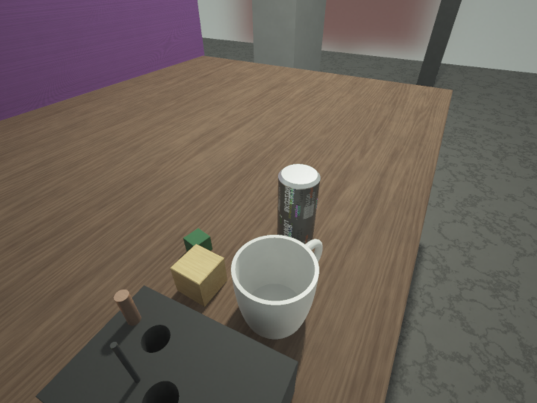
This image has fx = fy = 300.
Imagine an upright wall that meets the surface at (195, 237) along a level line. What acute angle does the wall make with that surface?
approximately 90°
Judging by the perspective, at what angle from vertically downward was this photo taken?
approximately 52°
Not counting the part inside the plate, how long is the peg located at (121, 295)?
approximately 0.040 metres
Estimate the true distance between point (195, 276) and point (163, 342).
approximately 0.077 metres
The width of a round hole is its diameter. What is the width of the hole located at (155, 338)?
approximately 0.027 metres
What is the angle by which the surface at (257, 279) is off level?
approximately 79°
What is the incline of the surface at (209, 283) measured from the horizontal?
approximately 90°
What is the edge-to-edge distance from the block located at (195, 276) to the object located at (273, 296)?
approximately 0.032 metres
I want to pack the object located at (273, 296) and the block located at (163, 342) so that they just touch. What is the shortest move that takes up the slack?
approximately 0.027 metres
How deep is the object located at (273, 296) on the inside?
approximately 0.079 metres
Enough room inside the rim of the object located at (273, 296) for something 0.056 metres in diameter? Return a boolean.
true
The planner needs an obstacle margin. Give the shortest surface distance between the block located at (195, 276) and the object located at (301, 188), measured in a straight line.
approximately 0.087 metres
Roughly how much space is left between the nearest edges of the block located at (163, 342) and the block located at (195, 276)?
approximately 0.038 metres
